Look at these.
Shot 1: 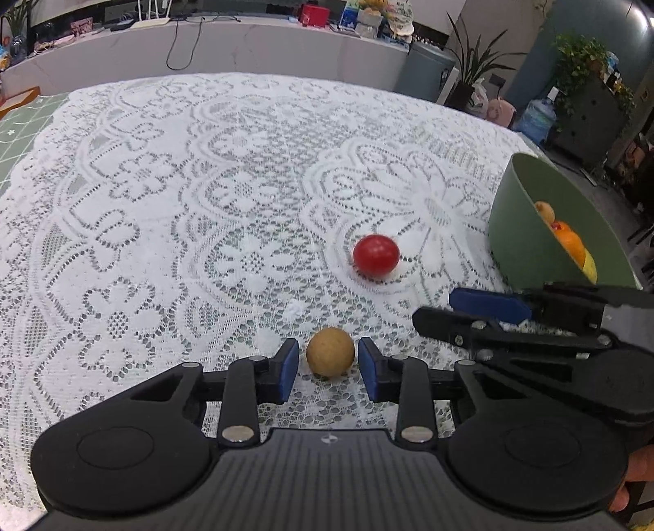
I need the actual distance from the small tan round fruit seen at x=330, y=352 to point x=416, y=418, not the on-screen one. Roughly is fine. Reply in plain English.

Approximately 0.09 m.

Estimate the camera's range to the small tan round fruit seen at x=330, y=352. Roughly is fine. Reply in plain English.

The camera is 0.15 m from the small tan round fruit seen at x=330, y=352.

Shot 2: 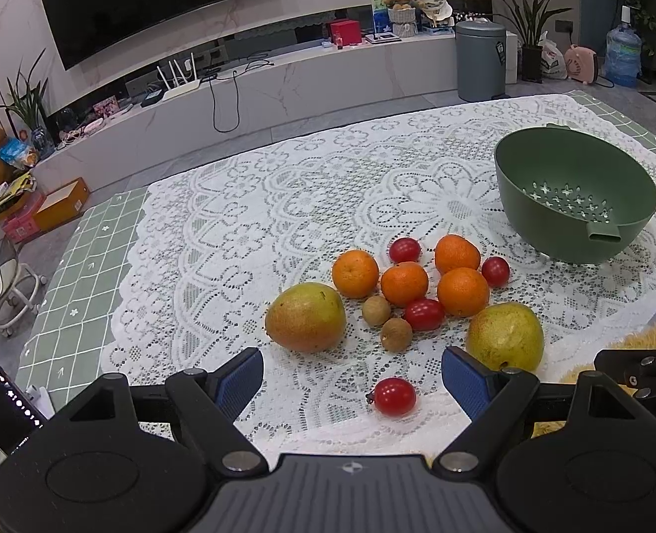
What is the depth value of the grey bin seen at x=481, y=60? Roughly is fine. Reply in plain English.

Maybe 1.46 m.

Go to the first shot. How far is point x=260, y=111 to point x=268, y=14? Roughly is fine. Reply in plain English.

Around 1.59 m, point to point.

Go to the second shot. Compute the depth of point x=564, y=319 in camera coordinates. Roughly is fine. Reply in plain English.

Depth: 0.30 m.

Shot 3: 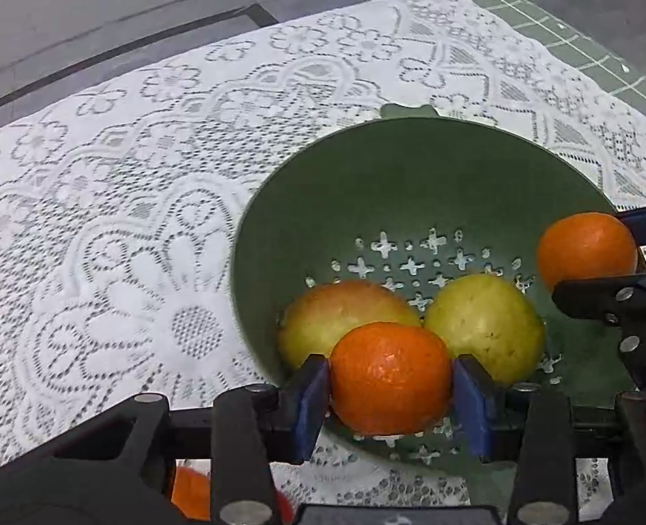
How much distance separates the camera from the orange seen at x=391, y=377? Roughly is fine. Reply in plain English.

0.14 m, roughly.

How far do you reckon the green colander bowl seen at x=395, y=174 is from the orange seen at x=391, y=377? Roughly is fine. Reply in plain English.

~0.18 m

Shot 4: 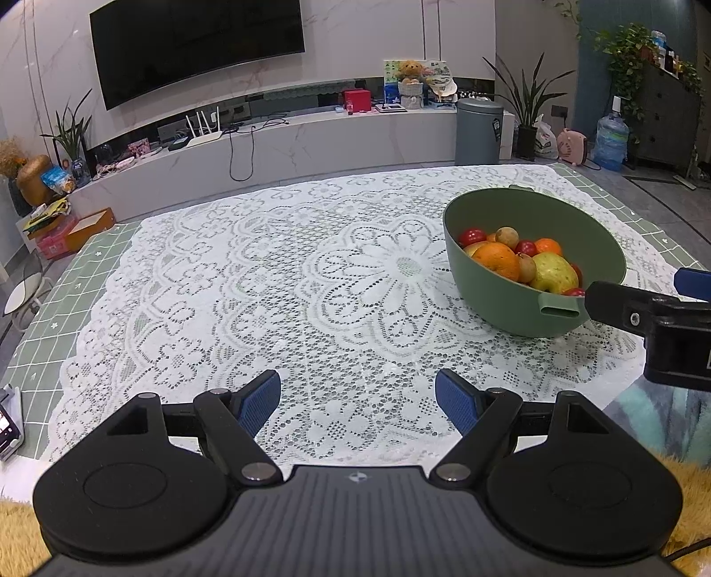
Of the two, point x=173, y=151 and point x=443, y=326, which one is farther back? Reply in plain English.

I think point x=173, y=151.

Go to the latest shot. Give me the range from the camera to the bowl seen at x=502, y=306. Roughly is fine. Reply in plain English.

It's roughly 0.26 m from the lens.

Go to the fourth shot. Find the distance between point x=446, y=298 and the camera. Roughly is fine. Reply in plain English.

Somewhere near 0.35 m.

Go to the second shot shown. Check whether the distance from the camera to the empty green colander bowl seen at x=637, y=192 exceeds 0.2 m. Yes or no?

yes

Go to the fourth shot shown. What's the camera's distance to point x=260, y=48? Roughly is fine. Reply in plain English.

Maybe 1.35 m.

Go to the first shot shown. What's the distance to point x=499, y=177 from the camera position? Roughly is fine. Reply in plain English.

About 0.38 m from the camera.

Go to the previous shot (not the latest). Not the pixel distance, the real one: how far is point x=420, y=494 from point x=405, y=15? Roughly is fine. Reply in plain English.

About 0.50 m apart.

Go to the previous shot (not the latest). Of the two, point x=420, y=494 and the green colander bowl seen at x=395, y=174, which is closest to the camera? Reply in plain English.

Point x=420, y=494 is in front.

